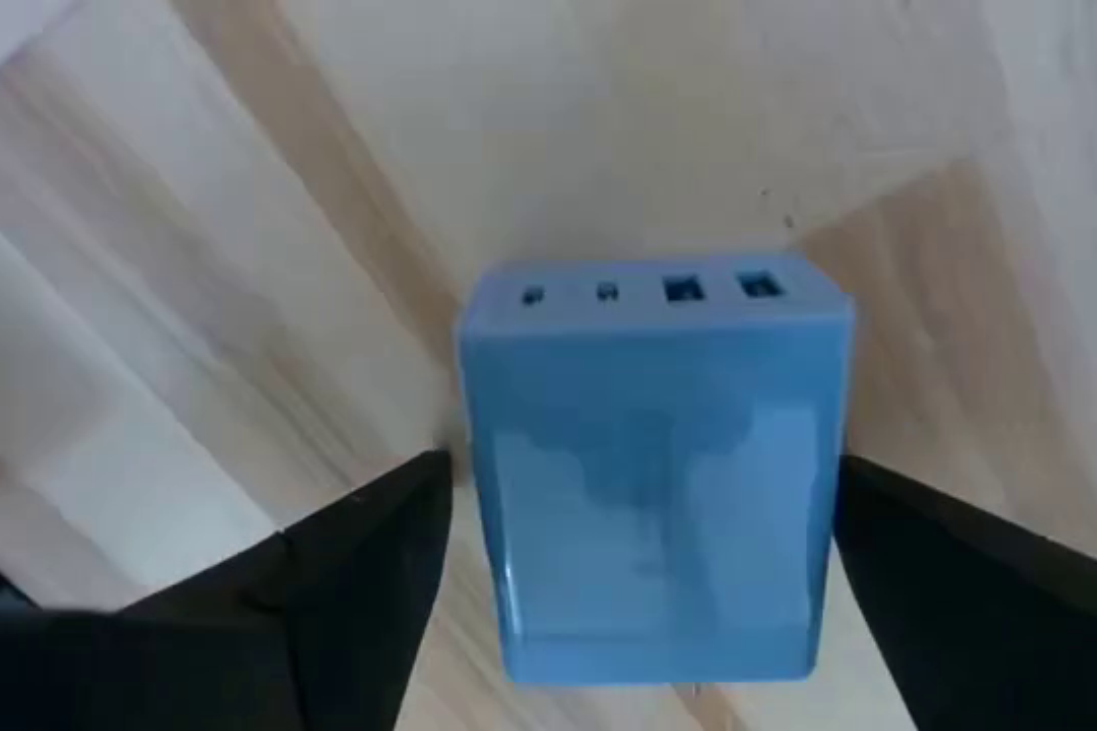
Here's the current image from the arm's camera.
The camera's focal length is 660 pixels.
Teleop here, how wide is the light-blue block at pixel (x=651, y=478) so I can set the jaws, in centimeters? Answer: 4.3
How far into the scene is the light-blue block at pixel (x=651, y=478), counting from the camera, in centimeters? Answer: 7.8
